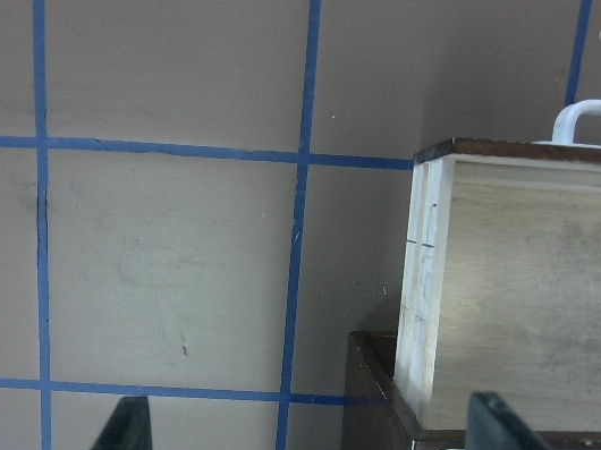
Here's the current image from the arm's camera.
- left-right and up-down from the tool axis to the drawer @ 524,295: Right 17 cm and down 3 cm
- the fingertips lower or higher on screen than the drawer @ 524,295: Lower
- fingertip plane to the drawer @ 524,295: 23 cm
